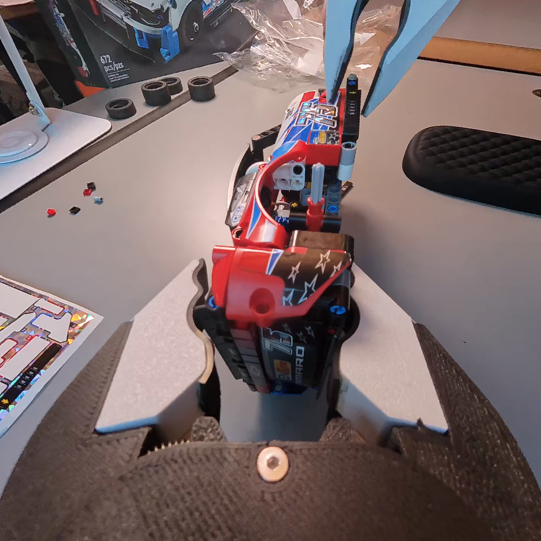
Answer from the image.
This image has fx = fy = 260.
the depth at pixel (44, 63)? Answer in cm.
Its depth is about 163.3 cm.
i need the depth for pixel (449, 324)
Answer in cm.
Somewhere near 20.2 cm.
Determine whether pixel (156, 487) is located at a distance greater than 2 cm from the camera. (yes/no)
yes
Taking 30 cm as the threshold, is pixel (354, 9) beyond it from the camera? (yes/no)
no
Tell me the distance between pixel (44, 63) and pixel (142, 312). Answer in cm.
About 234.2 cm, straight-line.
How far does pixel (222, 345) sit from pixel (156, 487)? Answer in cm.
Around 6.2 cm, point to point.
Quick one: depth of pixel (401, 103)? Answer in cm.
Pixel (401, 103) sits about 43.7 cm away.
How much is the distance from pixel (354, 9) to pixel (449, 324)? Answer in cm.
About 21.0 cm.
